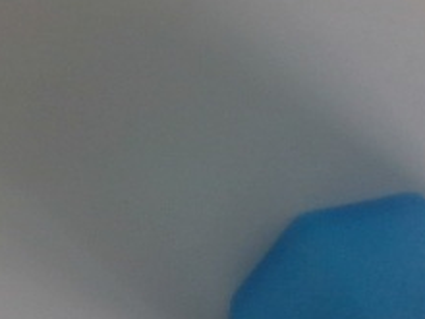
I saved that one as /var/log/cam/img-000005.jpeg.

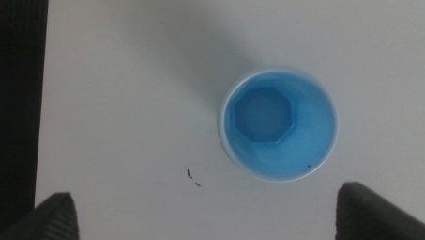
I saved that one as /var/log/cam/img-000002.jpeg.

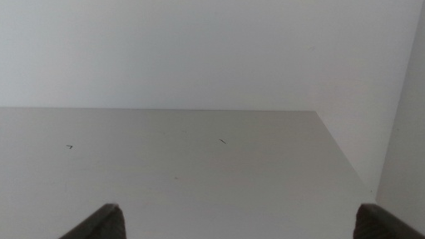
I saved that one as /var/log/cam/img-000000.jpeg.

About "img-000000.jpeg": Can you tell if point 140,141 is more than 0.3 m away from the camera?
Yes

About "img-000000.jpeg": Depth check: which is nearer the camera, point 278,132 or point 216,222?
Point 216,222, it seems.

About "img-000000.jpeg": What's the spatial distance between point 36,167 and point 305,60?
I get 0.443 m.

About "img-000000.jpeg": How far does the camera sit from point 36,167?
The depth is 0.488 m.

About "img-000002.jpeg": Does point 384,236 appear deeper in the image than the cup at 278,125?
No

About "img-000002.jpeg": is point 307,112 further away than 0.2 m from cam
Yes

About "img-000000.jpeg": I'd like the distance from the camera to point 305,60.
Estimated at 0.642 m.

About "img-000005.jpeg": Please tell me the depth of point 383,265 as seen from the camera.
Close to 0.133 m.

